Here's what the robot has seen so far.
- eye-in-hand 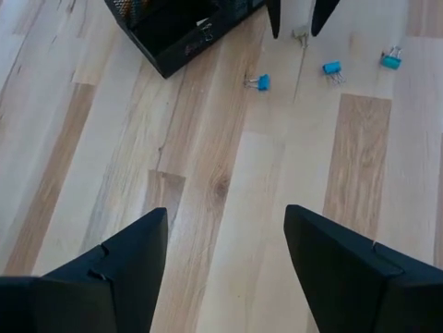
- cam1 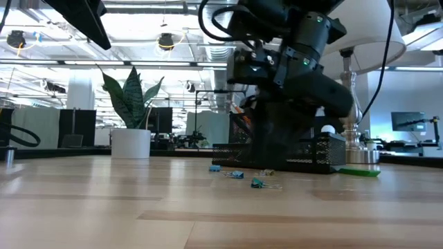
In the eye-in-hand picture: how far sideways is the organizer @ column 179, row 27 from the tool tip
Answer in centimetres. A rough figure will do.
left: 3
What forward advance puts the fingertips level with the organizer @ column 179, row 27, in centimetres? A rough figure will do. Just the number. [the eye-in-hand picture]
27
